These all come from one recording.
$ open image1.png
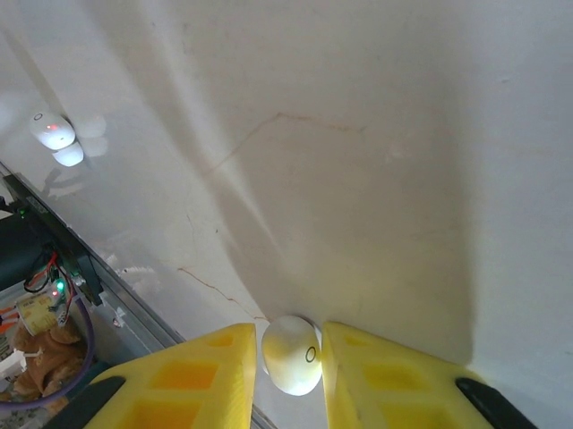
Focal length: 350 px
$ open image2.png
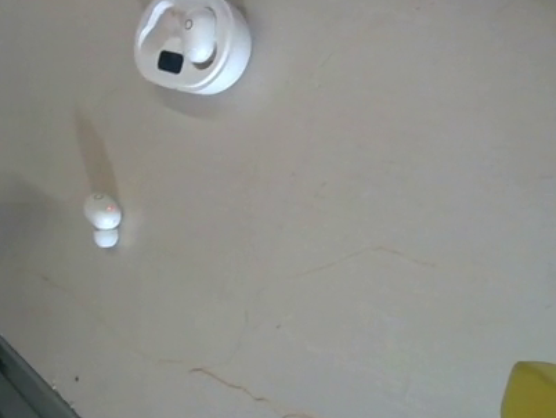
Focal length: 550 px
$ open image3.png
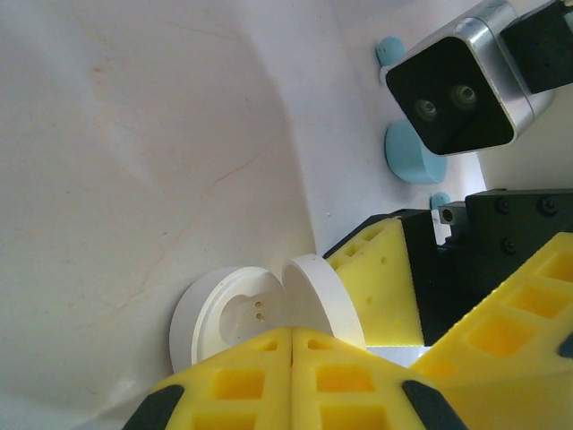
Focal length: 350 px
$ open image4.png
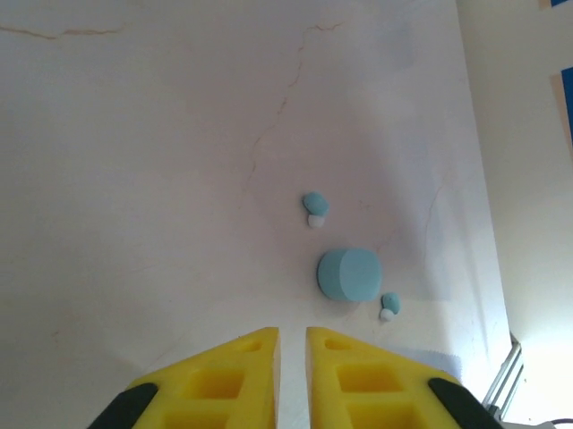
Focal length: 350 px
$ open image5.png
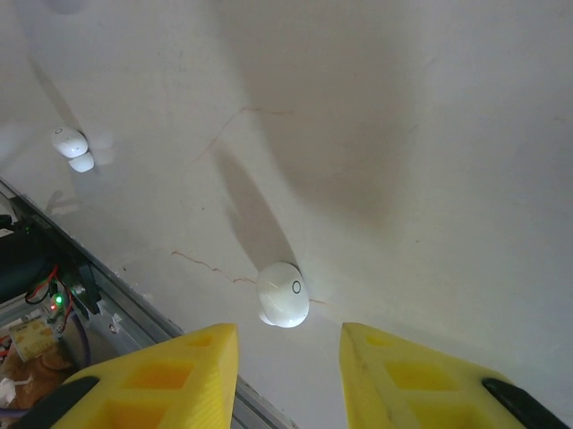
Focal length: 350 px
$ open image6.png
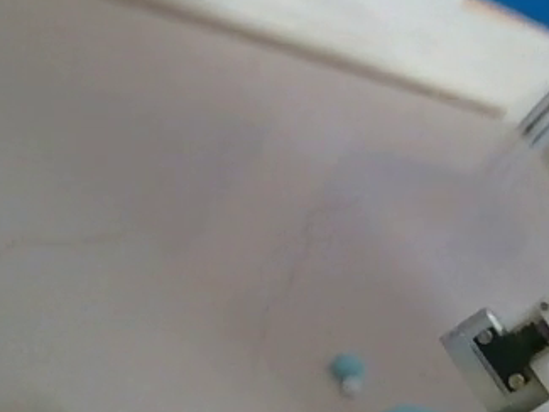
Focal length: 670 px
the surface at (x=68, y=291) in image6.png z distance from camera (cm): 38
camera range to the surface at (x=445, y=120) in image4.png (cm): 52
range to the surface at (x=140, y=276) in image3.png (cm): 9
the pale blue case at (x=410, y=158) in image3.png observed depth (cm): 21
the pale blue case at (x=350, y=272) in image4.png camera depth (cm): 26
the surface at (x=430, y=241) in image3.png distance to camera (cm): 15
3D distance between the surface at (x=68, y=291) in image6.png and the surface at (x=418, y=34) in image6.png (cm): 57
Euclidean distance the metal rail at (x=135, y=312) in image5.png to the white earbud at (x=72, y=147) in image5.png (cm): 15
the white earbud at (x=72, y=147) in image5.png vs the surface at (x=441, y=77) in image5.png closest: surface at (x=441, y=77) in image5.png
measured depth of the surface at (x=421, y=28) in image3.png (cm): 29
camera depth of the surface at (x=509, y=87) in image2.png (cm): 17
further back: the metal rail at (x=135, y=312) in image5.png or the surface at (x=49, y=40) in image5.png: metal rail at (x=135, y=312) in image5.png
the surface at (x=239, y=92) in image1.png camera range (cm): 7
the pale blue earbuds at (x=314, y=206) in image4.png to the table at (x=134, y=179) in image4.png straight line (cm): 13
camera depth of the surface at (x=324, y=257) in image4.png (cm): 28
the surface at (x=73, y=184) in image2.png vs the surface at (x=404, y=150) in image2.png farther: surface at (x=73, y=184) in image2.png
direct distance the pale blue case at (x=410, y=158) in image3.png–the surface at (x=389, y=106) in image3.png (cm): 4
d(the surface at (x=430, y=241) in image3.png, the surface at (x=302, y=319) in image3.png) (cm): 8
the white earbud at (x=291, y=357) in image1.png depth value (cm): 9
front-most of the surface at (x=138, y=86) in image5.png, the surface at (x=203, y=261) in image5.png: surface at (x=138, y=86) in image5.png
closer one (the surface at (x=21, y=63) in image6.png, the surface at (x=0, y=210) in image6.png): surface at (x=0, y=210) in image6.png
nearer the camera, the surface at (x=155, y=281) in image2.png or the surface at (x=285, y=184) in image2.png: surface at (x=285, y=184) in image2.png
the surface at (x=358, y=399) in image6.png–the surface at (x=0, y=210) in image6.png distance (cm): 25
